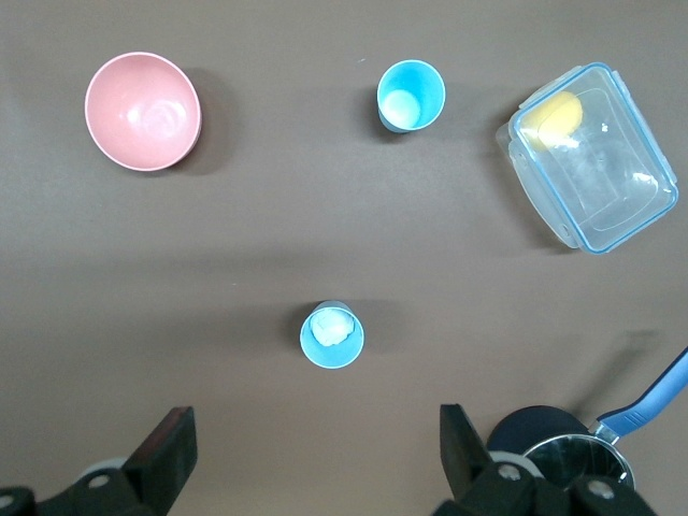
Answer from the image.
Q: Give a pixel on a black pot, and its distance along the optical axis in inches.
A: (564,453), 21.3 inches
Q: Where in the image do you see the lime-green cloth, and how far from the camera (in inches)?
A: no lime-green cloth visible
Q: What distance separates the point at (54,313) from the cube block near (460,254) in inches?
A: not found
